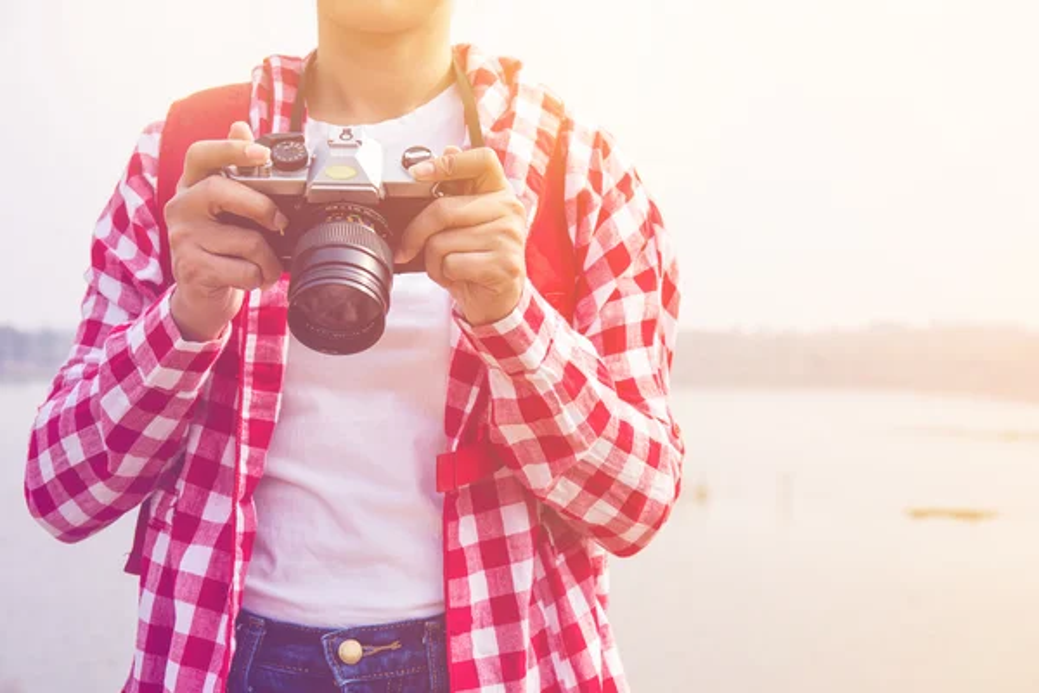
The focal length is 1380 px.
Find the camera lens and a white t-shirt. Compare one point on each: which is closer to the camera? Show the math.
Camera lens: pixel (342, 284), depth ~ 81.7 cm
White t-shirt: pixel (364, 451), depth ~ 94.8 cm
Compare the depths: 81.7 < 94.8
Answer: camera lens
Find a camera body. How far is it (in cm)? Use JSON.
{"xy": [338, 231], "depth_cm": 84.9}
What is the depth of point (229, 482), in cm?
95.7
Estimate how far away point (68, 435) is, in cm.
96.1
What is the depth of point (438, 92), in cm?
105.9
